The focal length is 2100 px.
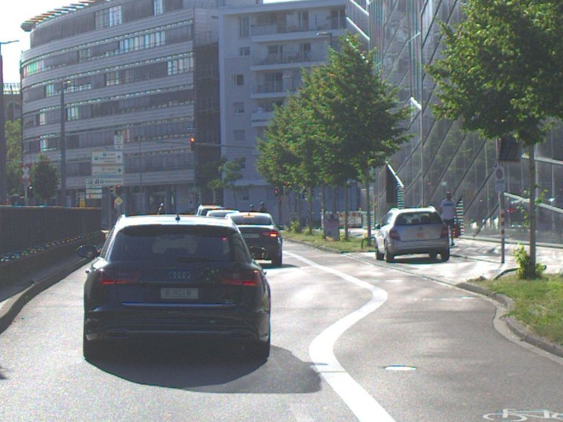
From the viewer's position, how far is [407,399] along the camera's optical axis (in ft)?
55.5

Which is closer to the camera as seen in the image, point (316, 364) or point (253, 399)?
point (253, 399)

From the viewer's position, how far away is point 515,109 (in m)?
38.4

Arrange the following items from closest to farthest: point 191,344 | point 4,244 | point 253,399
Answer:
1. point 253,399
2. point 191,344
3. point 4,244

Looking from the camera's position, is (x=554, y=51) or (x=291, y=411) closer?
(x=291, y=411)

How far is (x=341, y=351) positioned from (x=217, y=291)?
296cm

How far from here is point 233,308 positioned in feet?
63.7

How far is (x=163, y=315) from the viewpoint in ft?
63.3

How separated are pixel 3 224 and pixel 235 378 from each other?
1632cm

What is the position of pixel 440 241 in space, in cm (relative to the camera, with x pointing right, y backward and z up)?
(431, -5713, -84)

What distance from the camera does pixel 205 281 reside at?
19413 mm

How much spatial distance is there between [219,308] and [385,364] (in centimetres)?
186

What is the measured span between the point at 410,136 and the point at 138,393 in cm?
5569

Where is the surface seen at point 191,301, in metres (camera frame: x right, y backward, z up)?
(-0.83, -19.31, -0.83)

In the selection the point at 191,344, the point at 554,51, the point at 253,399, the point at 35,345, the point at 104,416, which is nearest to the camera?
the point at 104,416

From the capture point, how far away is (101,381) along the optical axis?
1813 centimetres

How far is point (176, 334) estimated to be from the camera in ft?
63.4

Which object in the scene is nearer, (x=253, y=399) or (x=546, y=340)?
(x=253, y=399)

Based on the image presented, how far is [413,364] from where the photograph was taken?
2026 centimetres

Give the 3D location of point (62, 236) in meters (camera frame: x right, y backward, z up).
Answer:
(-5.19, -49.45, -0.60)

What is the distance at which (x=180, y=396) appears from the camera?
17024mm

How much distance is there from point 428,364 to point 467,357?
968 millimetres

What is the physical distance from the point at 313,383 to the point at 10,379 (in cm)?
263
